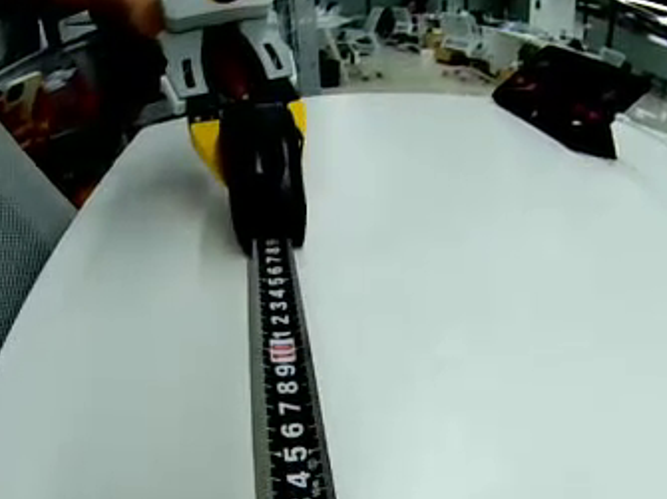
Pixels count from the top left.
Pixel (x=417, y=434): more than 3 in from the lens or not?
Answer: yes
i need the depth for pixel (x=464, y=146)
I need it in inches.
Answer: approx. 14.7 in
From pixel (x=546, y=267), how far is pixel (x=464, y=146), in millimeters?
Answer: approx. 179 mm
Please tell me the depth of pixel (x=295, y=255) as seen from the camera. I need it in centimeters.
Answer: approx. 23.8 cm
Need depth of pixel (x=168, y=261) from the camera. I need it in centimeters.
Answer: approx. 24.1 cm
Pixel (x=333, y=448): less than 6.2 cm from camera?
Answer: no
